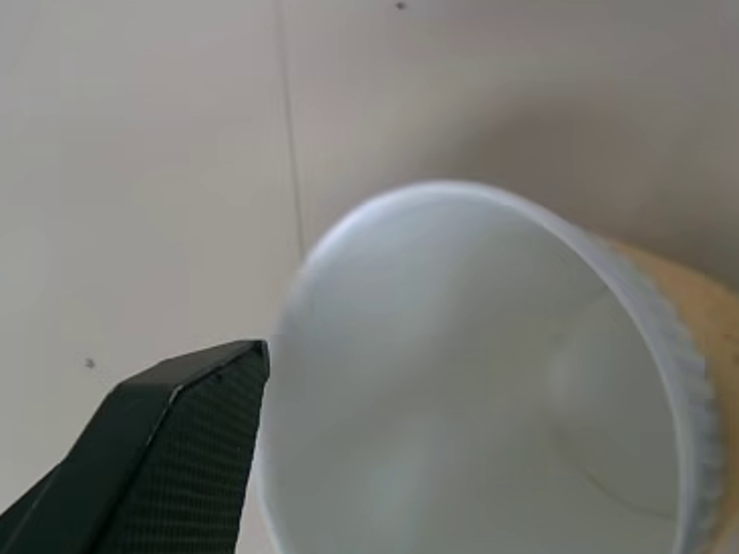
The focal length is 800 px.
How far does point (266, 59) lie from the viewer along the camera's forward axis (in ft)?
0.84

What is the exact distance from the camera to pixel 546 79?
0.616ft

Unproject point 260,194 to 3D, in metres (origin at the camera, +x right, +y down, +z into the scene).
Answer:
(-0.034, -0.026, 0.261)

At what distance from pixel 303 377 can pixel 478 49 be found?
0.376ft

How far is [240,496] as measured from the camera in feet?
0.31

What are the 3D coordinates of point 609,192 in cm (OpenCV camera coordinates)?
(5.4, -1.9, 17.6)

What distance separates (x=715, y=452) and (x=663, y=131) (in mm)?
93

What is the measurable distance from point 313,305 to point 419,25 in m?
0.12

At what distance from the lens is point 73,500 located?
64 millimetres

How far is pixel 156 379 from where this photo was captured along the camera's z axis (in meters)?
0.08

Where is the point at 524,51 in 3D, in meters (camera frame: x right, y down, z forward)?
(0.038, -0.055, 0.192)

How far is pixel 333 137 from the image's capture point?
0.24m

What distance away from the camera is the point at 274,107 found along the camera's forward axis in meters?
0.26

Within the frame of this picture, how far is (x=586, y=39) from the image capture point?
0.18 m

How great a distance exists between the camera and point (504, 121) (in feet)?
0.64

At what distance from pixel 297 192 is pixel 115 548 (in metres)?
0.19
